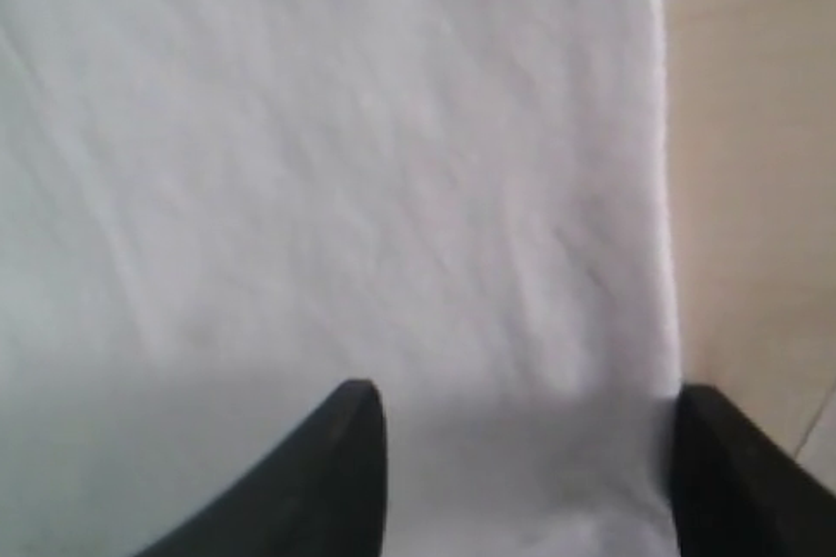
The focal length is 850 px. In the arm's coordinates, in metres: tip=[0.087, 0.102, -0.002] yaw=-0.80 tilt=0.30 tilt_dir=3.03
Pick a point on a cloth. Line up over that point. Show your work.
Cloth: pixel (330, 100)
Going straight down, the gripper lands at: (542, 428)
Offset right in the picture ≈ -0.028 m
Offset up in the picture ≈ 0.047 m
Picture right, in the arm's axes = (cos(yaw), sin(yaw)) = (cos(-0.80), sin(-0.80)) = (0.697, -0.717)
Picture up, in the arm's axes = (-sin(yaw), cos(yaw)) = (0.717, 0.697)
Move = offset right · picture right + offset up · picture up = -0.028 · (0.697, -0.717) + 0.047 · (0.717, 0.697) = (0.014, 0.053) m
Goal = tip + move = (0.087, 0.102) + (0.014, 0.053) = (0.101, 0.155) m
Distance to move = √(0.014² + 0.053²) = 0.055 m
Lined up before moving (within 0.02 m)? 0.055 ≥ 0.02, so no
